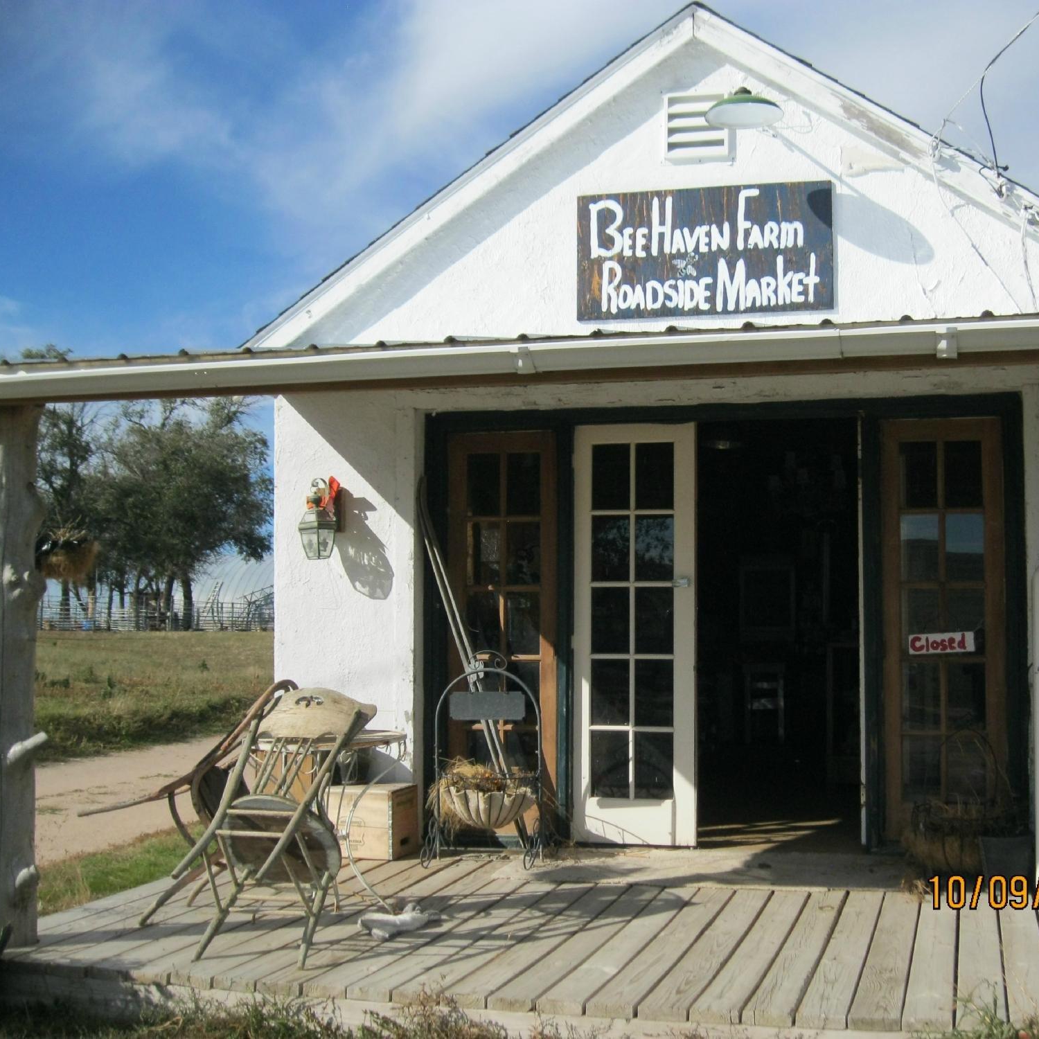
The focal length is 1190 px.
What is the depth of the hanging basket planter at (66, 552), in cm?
515.6
